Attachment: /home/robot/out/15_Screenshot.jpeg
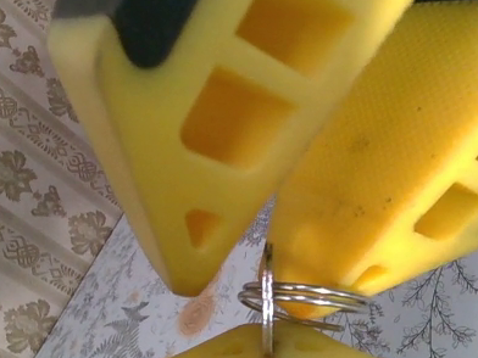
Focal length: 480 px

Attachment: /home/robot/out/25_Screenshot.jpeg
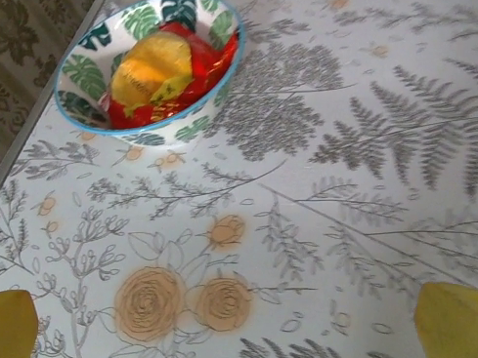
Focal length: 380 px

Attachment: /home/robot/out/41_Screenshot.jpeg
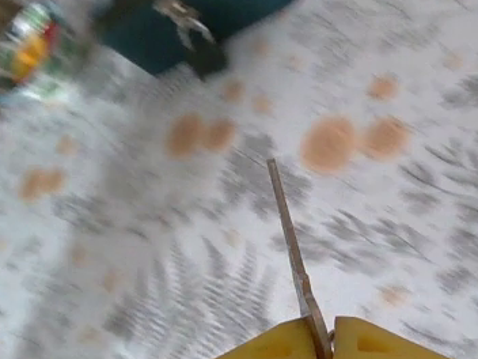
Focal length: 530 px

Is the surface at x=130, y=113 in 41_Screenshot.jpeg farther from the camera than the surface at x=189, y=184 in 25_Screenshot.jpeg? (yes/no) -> Yes.
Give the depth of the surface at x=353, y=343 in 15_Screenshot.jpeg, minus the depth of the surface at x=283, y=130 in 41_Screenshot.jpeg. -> -7.2cm.
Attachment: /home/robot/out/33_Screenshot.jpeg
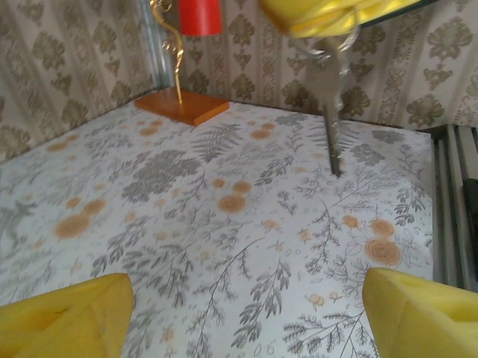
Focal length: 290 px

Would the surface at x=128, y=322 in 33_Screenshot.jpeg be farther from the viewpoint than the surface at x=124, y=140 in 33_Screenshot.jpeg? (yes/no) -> No.
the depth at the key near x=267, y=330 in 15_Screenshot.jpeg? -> Approx. 7.9cm.
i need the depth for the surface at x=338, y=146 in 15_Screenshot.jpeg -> Approx. 9.2cm.
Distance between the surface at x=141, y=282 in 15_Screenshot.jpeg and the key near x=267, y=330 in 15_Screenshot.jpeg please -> Approx. 50.0cm.
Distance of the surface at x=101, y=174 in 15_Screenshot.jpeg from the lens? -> Approx. 73.0cm.
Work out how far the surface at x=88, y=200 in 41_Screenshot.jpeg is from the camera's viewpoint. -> Approx. 51.2cm.
